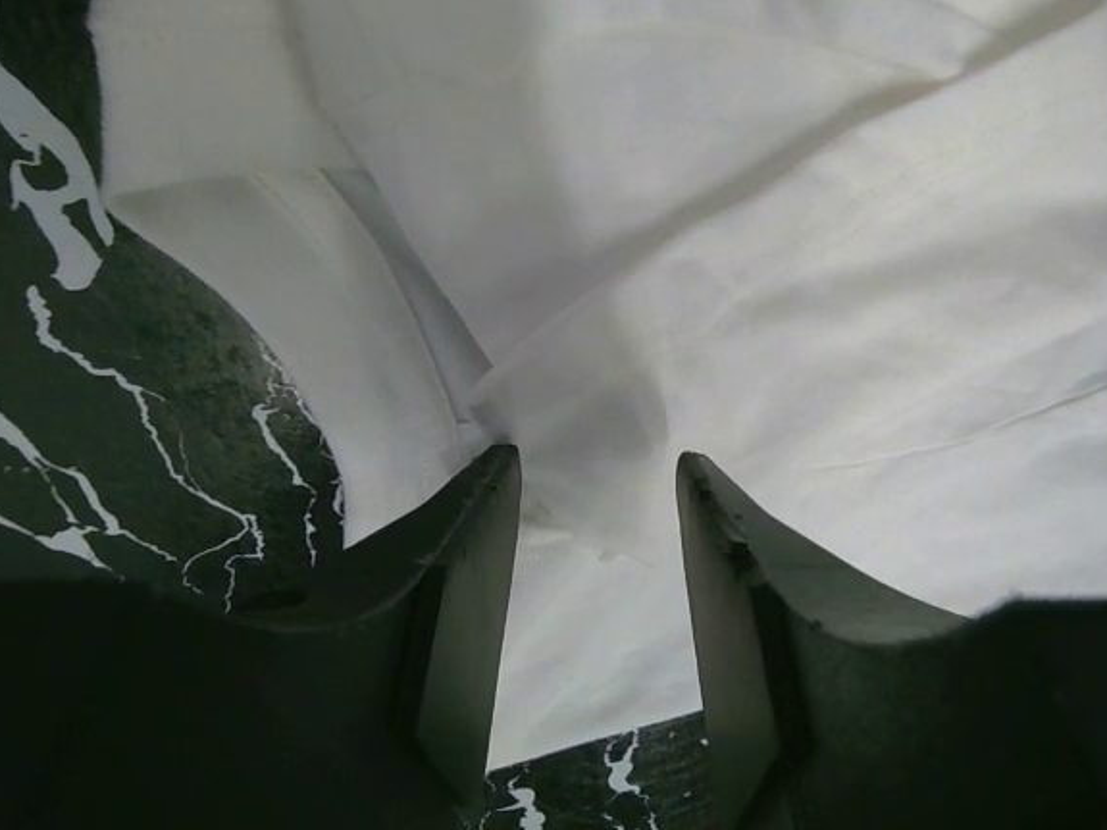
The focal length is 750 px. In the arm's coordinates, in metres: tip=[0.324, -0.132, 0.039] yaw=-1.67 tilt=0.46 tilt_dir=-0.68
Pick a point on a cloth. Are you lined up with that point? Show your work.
Cloth: at (824, 199)
Spot straight below the gripper: (580, 433)
Error right in the picture ~ 0.049 m
Error up in the picture ~ 0.048 m
Picture right, in the arm's axes = (cos(yaw), sin(yaw)) = (cos(-1.67), sin(-1.67)) = (-0.099, -0.995)
Picture up, in the arm's axes = (-sin(yaw), cos(yaw)) = (0.995, -0.099)
Move = error right * picture right + error up * picture up = 0.049 * (-0.099, -0.995) + 0.048 * (0.995, -0.099) = (0.043, -0.054) m
Goal = tip + move = (0.324, -0.132) + (0.043, -0.054) = (0.367, -0.186) m
Length of the move = sqrt(0.043**2 + (-0.054)**2) = 0.069 m
Lined up (within 0.02 m)? 0.069 >= 0.02, so no
